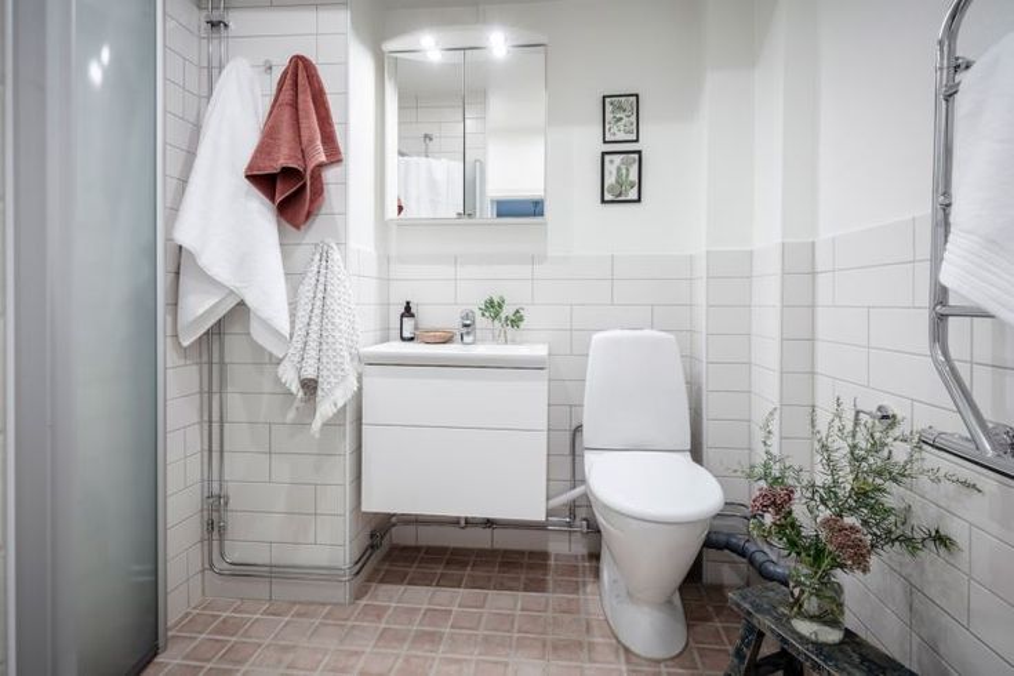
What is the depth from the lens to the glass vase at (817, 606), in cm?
116.7
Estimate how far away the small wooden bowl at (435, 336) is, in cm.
214.6
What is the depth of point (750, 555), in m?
1.830
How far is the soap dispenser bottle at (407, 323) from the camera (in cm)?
219.3
